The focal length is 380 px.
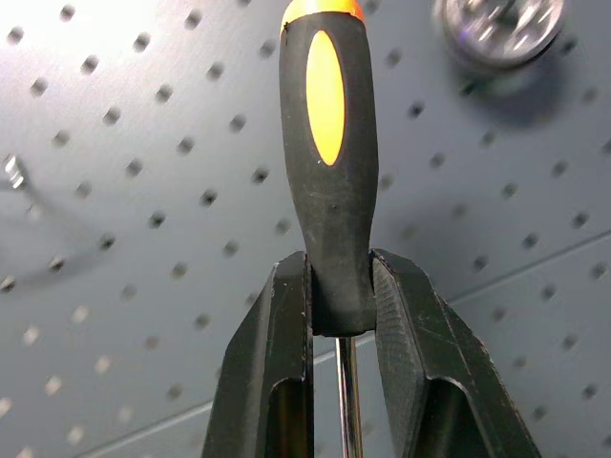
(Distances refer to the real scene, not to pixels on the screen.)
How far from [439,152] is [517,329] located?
88 mm

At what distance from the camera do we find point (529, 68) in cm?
16.0

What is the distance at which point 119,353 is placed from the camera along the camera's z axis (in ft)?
0.55

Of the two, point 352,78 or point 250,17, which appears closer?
point 352,78

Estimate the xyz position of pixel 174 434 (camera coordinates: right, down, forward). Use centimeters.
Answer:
(-5.8, 9.2, 16.8)

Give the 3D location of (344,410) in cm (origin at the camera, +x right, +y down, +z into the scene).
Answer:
(1.1, 4.7, 9.8)

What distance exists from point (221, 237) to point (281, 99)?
0.09 meters

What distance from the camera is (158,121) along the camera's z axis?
163 mm

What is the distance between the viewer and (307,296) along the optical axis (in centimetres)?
7.8

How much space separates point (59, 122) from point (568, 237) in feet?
0.76

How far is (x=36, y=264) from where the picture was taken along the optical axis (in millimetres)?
163

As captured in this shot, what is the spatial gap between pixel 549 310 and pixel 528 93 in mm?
97

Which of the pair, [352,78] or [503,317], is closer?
[352,78]

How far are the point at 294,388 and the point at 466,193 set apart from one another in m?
0.13

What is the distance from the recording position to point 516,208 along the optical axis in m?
0.16

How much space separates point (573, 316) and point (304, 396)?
0.534 feet

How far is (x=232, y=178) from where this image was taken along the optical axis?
0.16 metres

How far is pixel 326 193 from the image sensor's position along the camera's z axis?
0.292 ft

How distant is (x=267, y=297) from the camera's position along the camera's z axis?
7.7 centimetres

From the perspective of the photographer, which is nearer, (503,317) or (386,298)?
(386,298)

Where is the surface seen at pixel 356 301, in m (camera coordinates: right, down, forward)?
(0.013, 0.017, 0.091)
